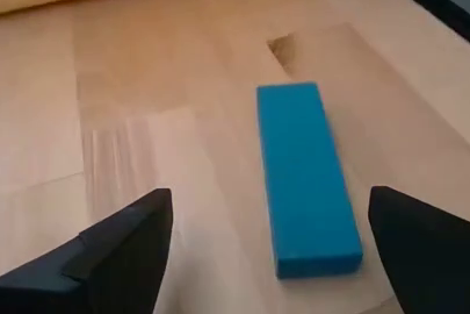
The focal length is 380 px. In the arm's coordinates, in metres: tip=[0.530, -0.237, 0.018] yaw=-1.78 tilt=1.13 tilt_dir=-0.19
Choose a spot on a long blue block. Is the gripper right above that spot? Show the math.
Long blue block: at (308, 178)
Where the gripper would land: (269, 211)
Offset right in the picture: about 0.012 m
Offset up in the picture: about 0.011 m
Picture right, in the arm's axes = (cos(yaw), sin(yaw)) = (cos(-1.78), sin(-1.78)) = (-0.208, -0.978)
Picture up, in the arm's axes = (-sin(yaw), cos(yaw)) = (0.978, -0.208)
Move = offset right * picture right + offset up * picture up = 0.012 * (-0.208, -0.978) + 0.011 * (0.978, -0.208) = (0.008, -0.014) m
New position = tip + move = (0.530, -0.237) + (0.008, -0.014) = (0.538, -0.251) m
Length of the move = sqrt(0.008^2 + (-0.014)^2) = 0.016 m
Lined up (within 0.02 m)? 0.016 < 0.02, so yes
